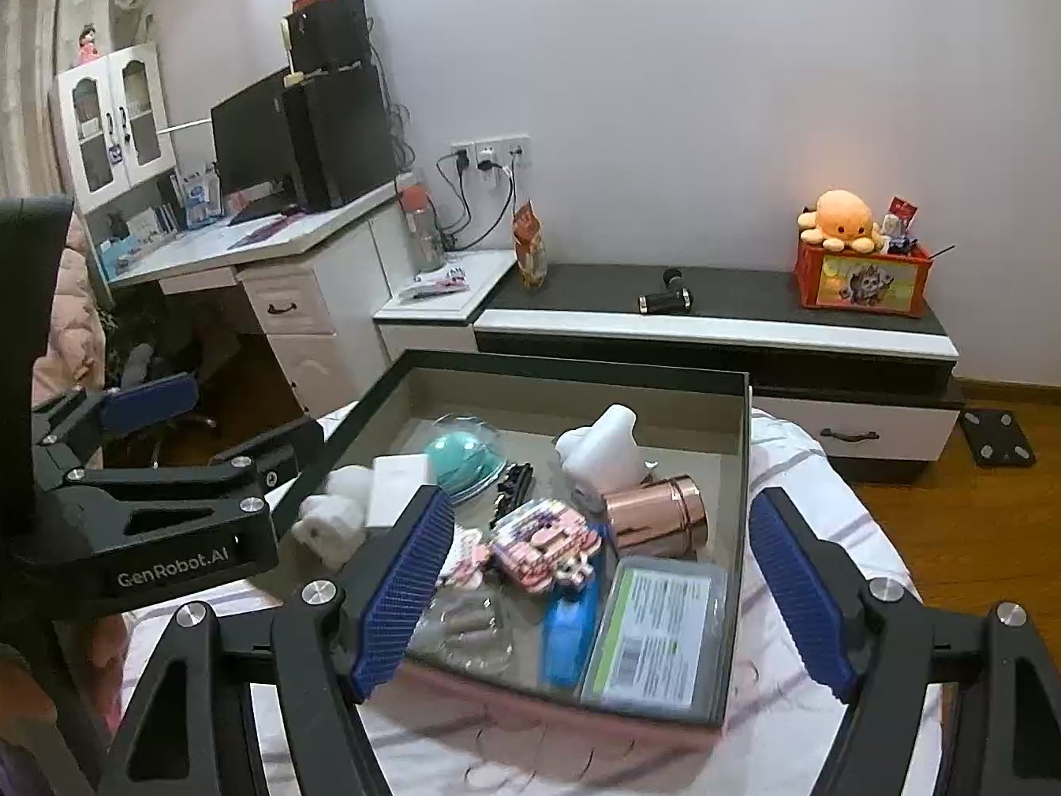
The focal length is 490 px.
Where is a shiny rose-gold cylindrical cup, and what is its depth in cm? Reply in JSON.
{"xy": [662, 517], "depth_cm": 25.9}
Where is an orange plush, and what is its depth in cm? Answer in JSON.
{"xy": [837, 222], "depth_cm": 99.2}
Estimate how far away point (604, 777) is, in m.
0.172
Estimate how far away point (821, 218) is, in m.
1.024
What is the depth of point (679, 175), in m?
1.210
